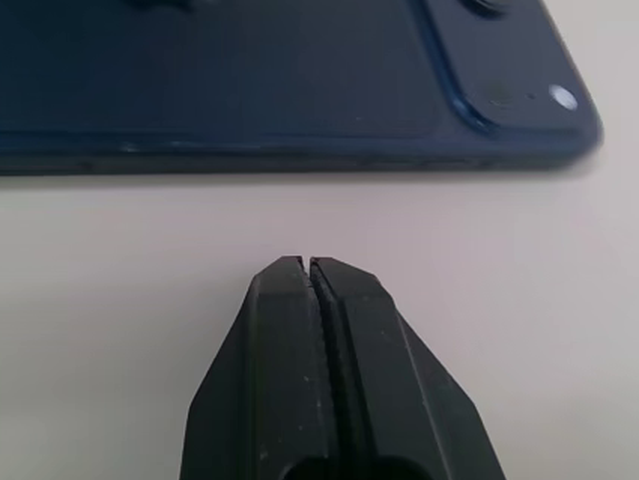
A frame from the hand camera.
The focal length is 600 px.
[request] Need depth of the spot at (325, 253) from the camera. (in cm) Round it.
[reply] Approximately 11cm
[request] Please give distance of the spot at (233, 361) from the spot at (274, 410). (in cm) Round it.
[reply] Approximately 1cm
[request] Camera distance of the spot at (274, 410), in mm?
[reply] Approximately 60mm
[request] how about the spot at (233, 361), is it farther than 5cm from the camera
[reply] Yes
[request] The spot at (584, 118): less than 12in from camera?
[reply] Yes
